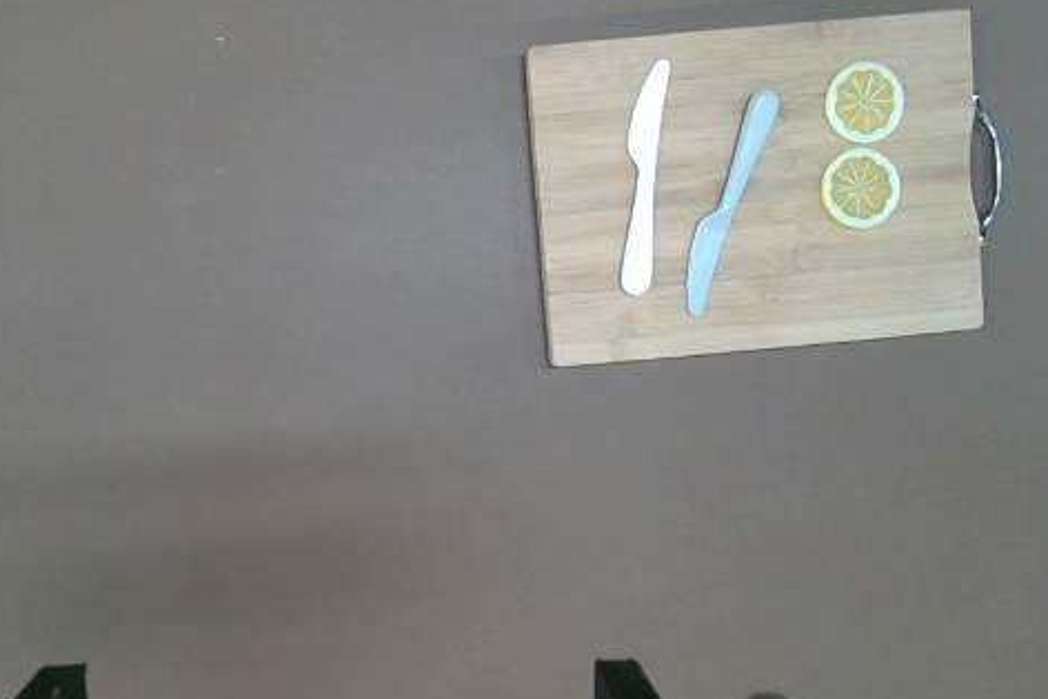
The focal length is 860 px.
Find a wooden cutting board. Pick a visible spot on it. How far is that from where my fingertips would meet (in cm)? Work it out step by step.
Where the fingertips would meet: pixel (341, 675), depth ≈ 16.4 cm
Wooden cutting board: pixel (800, 280), depth ≈ 65.1 cm
Ahead = object depth - fingertip depth = 65.1 - 16.4 = 48.7 cm
Right of the fingertips ≈ 31.7 cm
Down from the fingertips ≈ -12.2 cm
Distance = sqrt(ahead^2 + right^2 + down^2) = sqrt(48.7^2 + 31.7^2 + (-12.2)^2) = 59.4 cm
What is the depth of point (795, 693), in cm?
68.2
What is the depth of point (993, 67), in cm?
65.2
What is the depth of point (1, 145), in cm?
65.2
